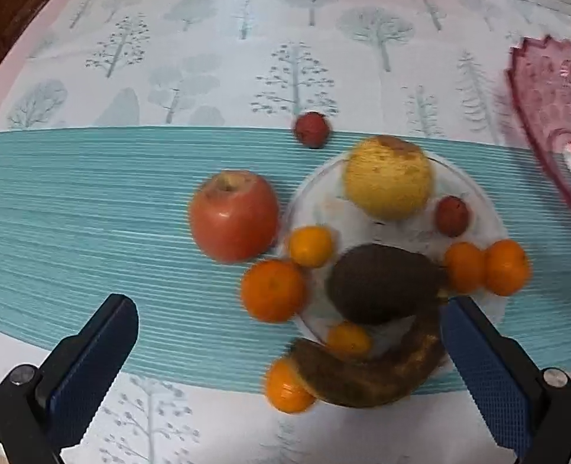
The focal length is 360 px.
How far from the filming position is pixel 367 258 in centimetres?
23.5

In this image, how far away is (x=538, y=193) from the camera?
0.977 ft

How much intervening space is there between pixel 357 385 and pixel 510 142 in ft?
0.952

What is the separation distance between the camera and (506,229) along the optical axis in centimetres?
28.6

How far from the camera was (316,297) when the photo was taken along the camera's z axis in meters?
0.272

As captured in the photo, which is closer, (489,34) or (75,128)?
(75,128)

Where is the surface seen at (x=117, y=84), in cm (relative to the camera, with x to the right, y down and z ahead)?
(-19.2, -16.3, 35.7)

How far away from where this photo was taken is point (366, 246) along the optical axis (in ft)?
0.793

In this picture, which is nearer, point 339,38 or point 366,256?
point 366,256

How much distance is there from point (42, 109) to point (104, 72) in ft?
0.299

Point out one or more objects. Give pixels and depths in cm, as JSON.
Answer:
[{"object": "banana", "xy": [370, 377], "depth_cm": 20.7}]

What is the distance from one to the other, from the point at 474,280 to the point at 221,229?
0.188m

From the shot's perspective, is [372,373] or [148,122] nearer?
[372,373]

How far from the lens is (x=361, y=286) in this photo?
0.754 ft

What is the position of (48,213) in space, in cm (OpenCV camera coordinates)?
(-23.1, -1.2, 30.0)

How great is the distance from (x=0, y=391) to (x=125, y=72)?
15.50 inches

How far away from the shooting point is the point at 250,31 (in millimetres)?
381

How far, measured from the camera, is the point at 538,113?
0.313 metres
